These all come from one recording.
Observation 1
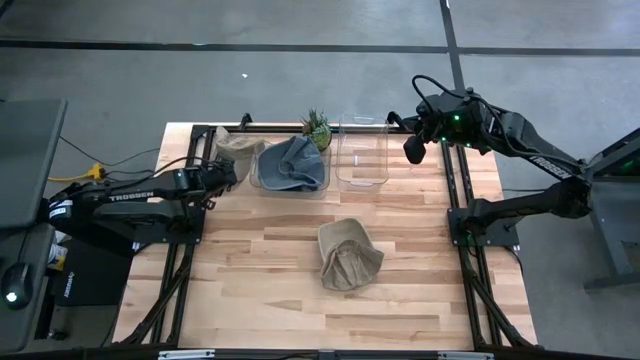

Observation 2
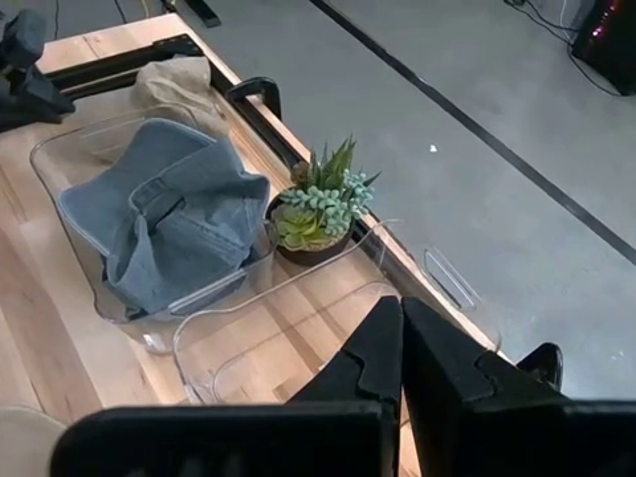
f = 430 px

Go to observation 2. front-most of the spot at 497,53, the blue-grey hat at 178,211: blue-grey hat at 178,211
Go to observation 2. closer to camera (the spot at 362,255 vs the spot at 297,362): spot at 297,362
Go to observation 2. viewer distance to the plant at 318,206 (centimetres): 46
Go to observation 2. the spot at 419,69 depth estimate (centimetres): 227
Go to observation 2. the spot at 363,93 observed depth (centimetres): 212
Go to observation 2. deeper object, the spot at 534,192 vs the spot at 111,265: spot at 534,192
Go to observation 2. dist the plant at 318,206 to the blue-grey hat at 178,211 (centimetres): 15
